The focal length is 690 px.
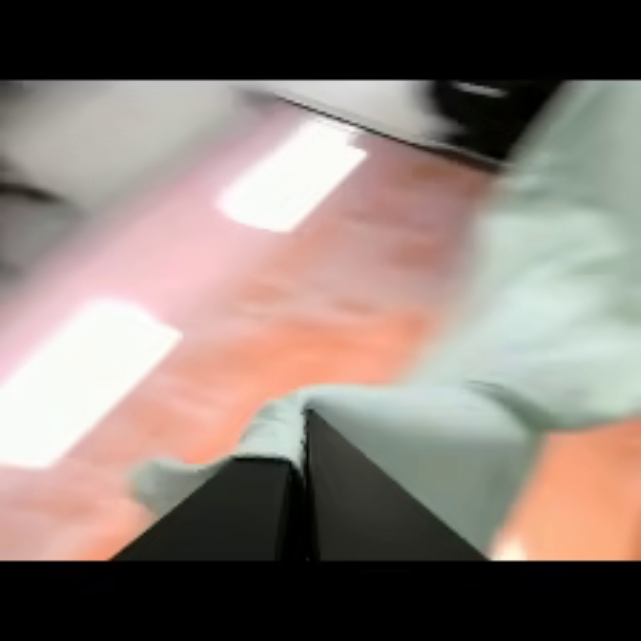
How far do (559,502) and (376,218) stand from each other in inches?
22.70

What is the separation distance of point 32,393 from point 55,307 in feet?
0.577

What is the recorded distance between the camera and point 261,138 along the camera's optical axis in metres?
1.401

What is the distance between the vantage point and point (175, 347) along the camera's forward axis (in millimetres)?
1006

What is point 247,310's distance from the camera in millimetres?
1050

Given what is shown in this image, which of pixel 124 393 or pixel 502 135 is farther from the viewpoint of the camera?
pixel 502 135

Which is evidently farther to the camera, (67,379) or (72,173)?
(72,173)

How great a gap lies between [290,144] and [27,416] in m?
0.748

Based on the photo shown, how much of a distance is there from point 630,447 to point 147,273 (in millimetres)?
758

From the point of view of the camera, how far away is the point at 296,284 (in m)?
1.081

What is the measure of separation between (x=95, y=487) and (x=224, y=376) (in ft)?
0.740

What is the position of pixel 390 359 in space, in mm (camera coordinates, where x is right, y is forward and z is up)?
(129, 968, -39)

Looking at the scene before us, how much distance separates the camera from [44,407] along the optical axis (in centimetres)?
95.2

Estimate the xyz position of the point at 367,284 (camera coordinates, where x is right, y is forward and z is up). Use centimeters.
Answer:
(10.7, 106.7, 7.3)

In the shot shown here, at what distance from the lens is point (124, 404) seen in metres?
0.939

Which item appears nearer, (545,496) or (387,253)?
(545,496)

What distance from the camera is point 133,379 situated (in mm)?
971

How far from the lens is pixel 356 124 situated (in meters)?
1.411

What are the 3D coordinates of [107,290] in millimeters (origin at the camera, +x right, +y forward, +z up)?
(-310, 1113, 67)

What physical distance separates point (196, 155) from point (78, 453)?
70.8 cm

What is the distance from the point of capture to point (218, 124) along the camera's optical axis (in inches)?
57.25
